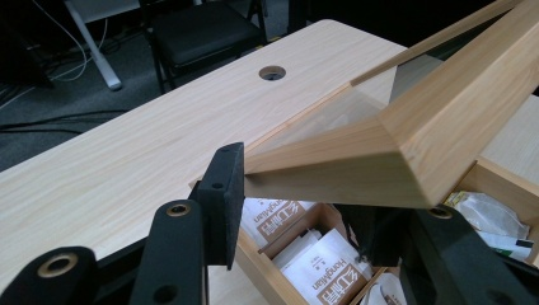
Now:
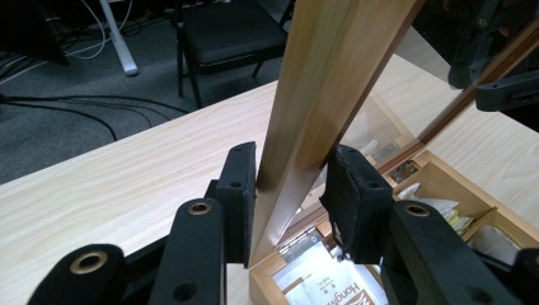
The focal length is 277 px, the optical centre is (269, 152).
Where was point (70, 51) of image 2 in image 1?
[54, 75]
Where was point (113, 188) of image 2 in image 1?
[92, 165]
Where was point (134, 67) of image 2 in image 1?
[117, 82]
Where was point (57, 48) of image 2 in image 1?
[42, 74]
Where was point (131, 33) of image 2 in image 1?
[111, 50]
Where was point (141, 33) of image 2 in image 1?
[121, 49]
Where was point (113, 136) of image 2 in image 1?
hidden
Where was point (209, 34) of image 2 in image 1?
[180, 37]
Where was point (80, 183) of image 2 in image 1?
[63, 165]
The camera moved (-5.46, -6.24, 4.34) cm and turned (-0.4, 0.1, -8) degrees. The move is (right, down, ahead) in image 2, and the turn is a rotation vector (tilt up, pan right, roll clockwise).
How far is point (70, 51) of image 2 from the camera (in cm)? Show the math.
Match in image 1: (54, 75)
Lens distortion: small
Without the rotation = (54, 75) rotated by (0.4, -0.1, 8) degrees = (66, 43)
Shift in y = 43 - 51 = -8 px, too small to triangulate
Estimated depth ≈ 163.6 cm
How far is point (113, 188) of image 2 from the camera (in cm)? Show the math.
Match in image 1: (92, 165)
Lens distortion: small
Without the rotation = (92, 165) rotated by (0.4, -0.1, 8) degrees = (91, 138)
Shift in y = 138 - 188 = -50 px
Pixels from centre = 138 - 152 = -14 px
Depth = (focal length · move down - pixels from centre · move ahead) / shift = (277 · (-6.24) - (-14) · 4.34) / (-50) = (-1728.48 - (-60.76)) / (-50) = -1667.72 / (-50) = 33.4 cm
